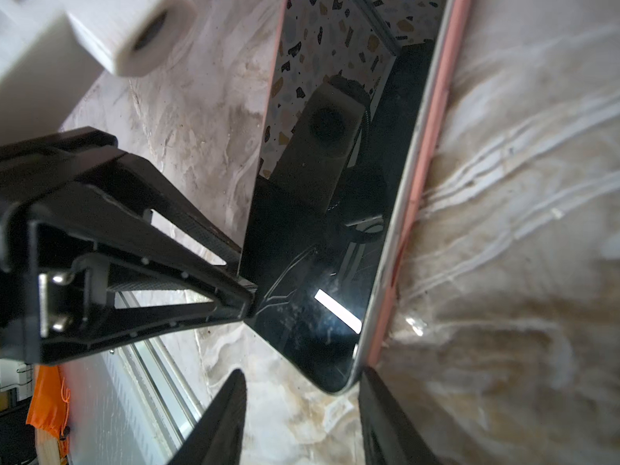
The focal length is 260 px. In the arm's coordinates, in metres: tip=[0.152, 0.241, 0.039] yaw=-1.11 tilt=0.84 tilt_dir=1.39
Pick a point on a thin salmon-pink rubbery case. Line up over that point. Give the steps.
Thin salmon-pink rubbery case: pixel (455, 44)
Where the gripper would land: (323, 368)
Offset right in the picture: about 0.045 m
Offset up in the picture: about 0.103 m
Picture right, in the arm's axes = (cos(yaw), sin(yaw)) = (cos(-1.11), sin(-1.11)) = (0.445, -0.896)
Picture up, in the arm's axes = (-sin(yaw), cos(yaw)) = (0.896, 0.445)
Move = offset right * picture right + offset up * picture up = 0.045 * (0.445, -0.896) + 0.103 * (0.896, 0.445) = (0.112, 0.006) m
Target = tip + move = (0.152, 0.241) + (0.112, 0.006) = (0.264, 0.247) m
Distance to move = sqrt(0.112^2 + 0.006^2) = 0.112 m
Lined up before the move (within 0.02 m)? 0.112 >= 0.02, so no
